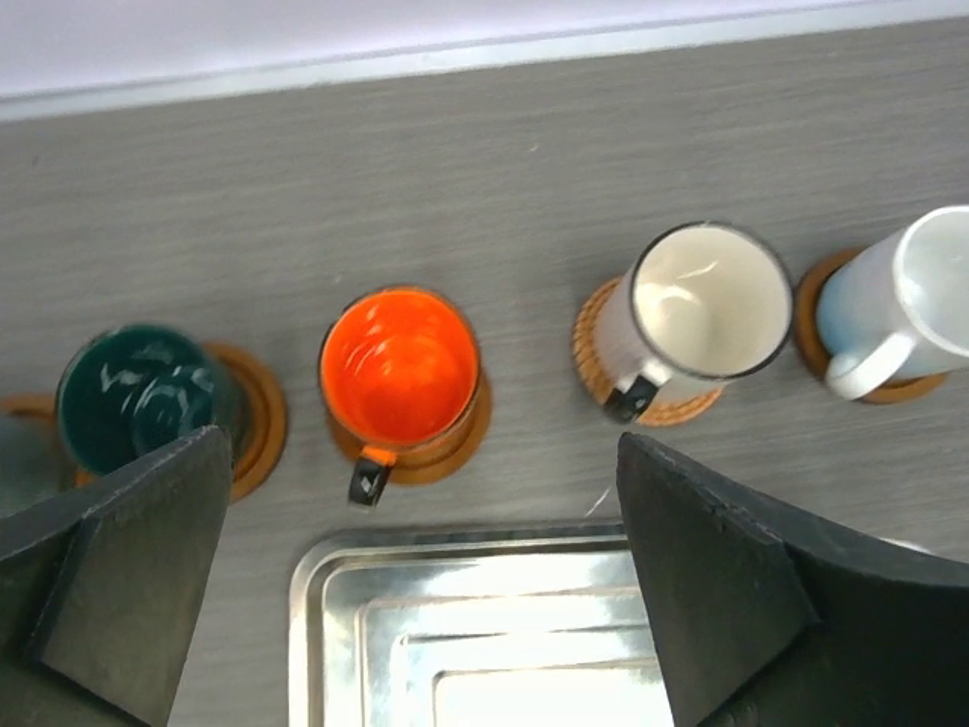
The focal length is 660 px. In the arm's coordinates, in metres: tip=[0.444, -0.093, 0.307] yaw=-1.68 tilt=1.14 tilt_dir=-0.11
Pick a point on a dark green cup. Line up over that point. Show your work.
Dark green cup: at (145, 388)
Spot straight below the gripper: (428, 512)
Error right in the picture ≈ -0.175 m
Error up in the picture ≈ 0.070 m
Picture right, in the arm's axes = (cos(yaw), sin(yaw)) = (cos(-1.68), sin(-1.68)) = (-0.109, -0.994)
Picture up, in the arm's axes = (-sin(yaw), cos(yaw)) = (0.994, -0.109)
Move = error right × picture right + error up × picture up = -0.175 × (-0.109, -0.994) + 0.070 × (0.994, -0.109) = (0.089, 0.166) m
New position = tip + move = (0.444, -0.093) + (0.089, 0.166) = (0.533, 0.073) m
Distance to move = √(0.089² + 0.166²) = 0.188 m
Lined up before the move (within 0.02 m)? 0.188 ≥ 0.02, so no
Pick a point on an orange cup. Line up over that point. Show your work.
Orange cup: at (399, 376)
Spot straight below the gripper: (428, 512)
Error right in the picture ≈ -0.019 m
Error up in the picture ≈ 0.085 m
Picture right, in the arm's axes = (cos(yaw), sin(yaw)) = (cos(-1.68), sin(-1.68)) = (-0.109, -0.994)
Picture up, in the arm's axes = (-sin(yaw), cos(yaw)) = (0.994, -0.109)
Move = error right × picture right + error up × picture up = -0.019 × (-0.109, -0.994) + 0.085 × (0.994, -0.109) = (0.087, 0.010) m
New position = tip + move = (0.444, -0.093) + (0.087, 0.010) = (0.531, -0.083) m
Distance to move = √(0.087² + 0.010²) = 0.088 m
Lined up before the move (within 0.02 m)? 0.088 ≥ 0.02, so no
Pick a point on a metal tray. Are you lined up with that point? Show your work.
Metal tray: at (463, 628)
Spot straight below the gripper: (428, 512)
Error right in the picture ≈ 0.022 m
Error up in the picture ≈ -0.071 m
Picture right, in the arm's axes = (cos(yaw), sin(yaw)) = (cos(-1.68), sin(-1.68)) = (-0.109, -0.994)
Picture up, in the arm's axes = (-sin(yaw), cos(yaw)) = (0.994, -0.109)
Move = error right × picture right + error up × picture up = 0.022 × (-0.109, -0.994) + (-0.071) × (0.994, -0.109) = (-0.073, -0.014) m
New position = tip + move = (0.444, -0.093) + (-0.073, -0.014) = (0.371, -0.107) m
Distance to move = √((-0.073)² + (-0.014)²) = 0.074 m
Lined up (within 0.02 m)? 0.074 ≥ 0.02, so no
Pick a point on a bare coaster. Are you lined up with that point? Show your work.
Bare coaster: at (905, 391)
Spot straight below the gripper: (428, 512)
Error right in the picture ≈ 0.315 m
Error up in the picture ≈ 0.077 m
Picture right, in the arm's axes = (cos(yaw), sin(yaw)) = (cos(-1.68), sin(-1.68)) = (-0.109, -0.994)
Picture up, in the arm's axes = (-sin(yaw), cos(yaw)) = (0.994, -0.109)
Move = error right × picture right + error up × picture up = 0.315 × (-0.109, -0.994) + 0.077 × (0.994, -0.109) = (0.042, -0.322) m
New position = tip + move = (0.444, -0.093) + (0.042, -0.322) = (0.486, -0.415) m
Distance to move = √(0.042² + (-0.322)²) = 0.325 m
Lined up (within 0.02 m)? 0.325 ≥ 0.02, so no
